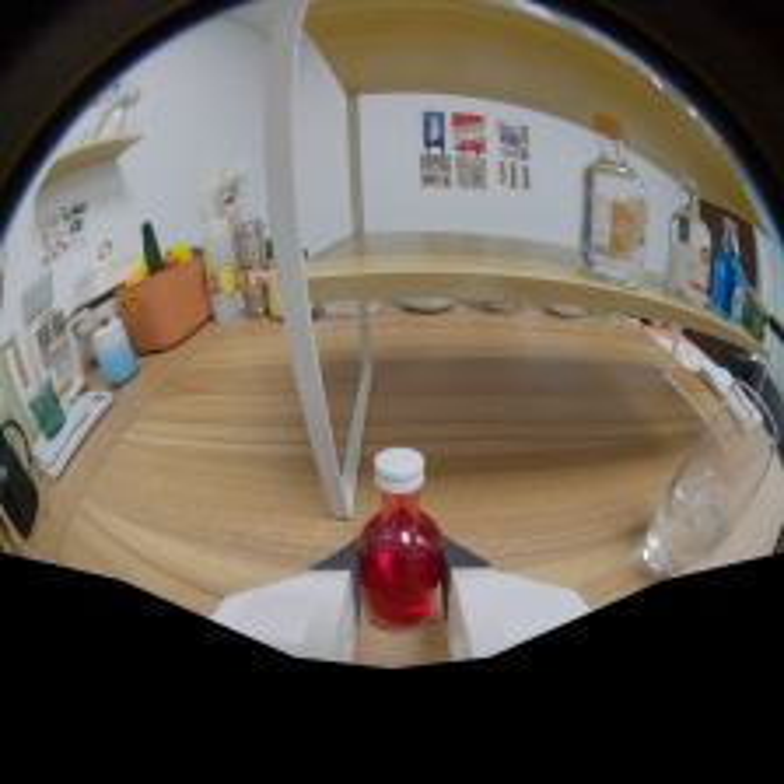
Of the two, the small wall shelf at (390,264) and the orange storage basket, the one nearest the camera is the small wall shelf.
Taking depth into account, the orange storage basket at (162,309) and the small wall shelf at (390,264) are 51 centimeters apart.
